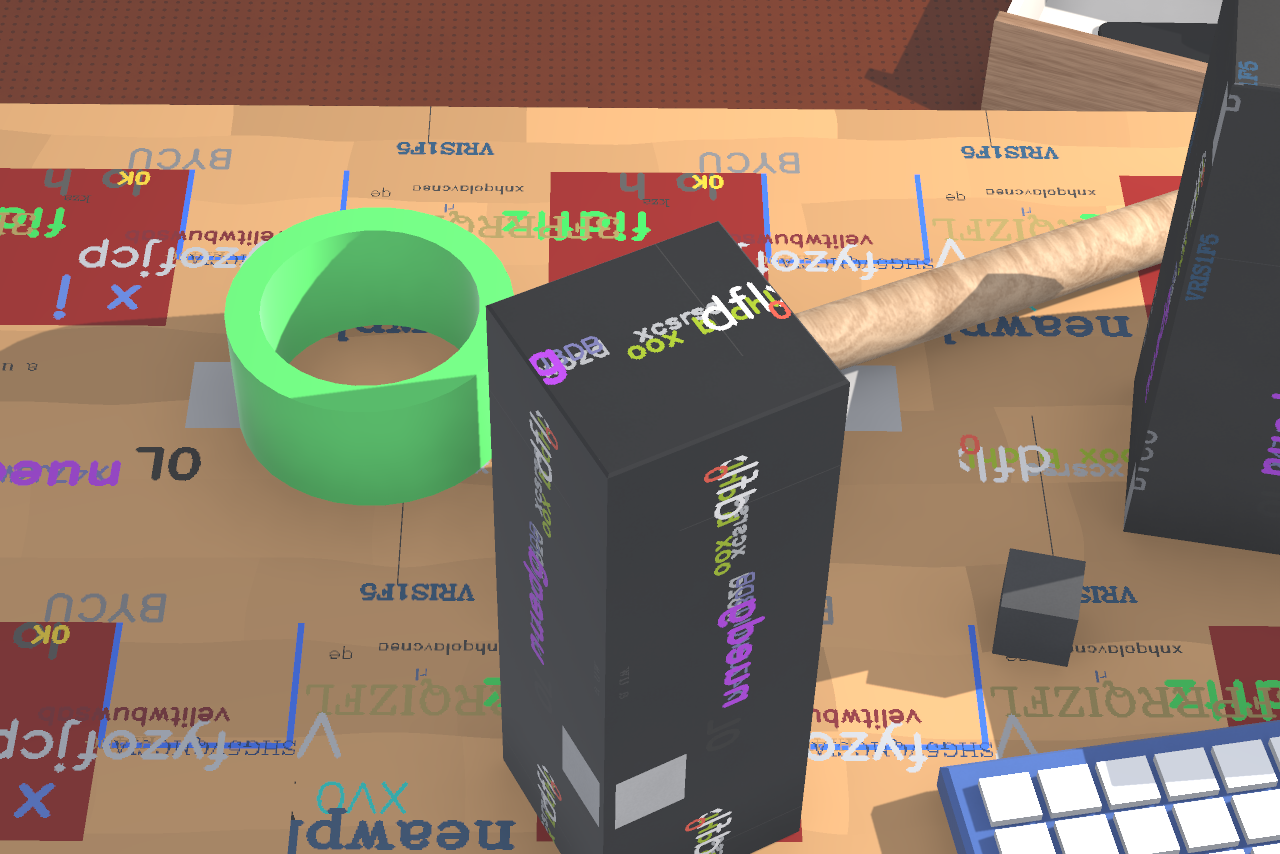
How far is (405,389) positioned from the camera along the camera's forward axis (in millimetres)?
864

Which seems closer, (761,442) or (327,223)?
(761,442)

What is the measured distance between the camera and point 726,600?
0.693 meters

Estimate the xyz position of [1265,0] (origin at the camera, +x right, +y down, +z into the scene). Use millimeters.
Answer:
(186, -127, 766)

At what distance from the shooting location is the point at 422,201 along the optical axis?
3.268 ft

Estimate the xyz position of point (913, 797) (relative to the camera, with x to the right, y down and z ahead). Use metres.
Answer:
(0.087, 0.117, 0.814)

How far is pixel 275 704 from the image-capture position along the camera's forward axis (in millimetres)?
834

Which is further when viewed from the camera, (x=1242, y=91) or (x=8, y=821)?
(x=8, y=821)

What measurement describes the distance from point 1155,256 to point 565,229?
0.733ft

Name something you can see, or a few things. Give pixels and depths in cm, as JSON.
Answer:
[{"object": "block", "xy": [1039, 607], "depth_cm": 83.5}]

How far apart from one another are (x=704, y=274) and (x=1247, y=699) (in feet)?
0.913

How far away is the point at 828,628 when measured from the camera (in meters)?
0.859

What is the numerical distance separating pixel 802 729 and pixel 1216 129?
0.713 ft

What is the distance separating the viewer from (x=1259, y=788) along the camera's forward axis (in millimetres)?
802

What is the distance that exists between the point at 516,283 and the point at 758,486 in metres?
0.320

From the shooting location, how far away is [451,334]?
0.941 m

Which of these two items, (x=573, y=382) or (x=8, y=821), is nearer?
(x=573, y=382)

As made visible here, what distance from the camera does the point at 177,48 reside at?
201.9cm
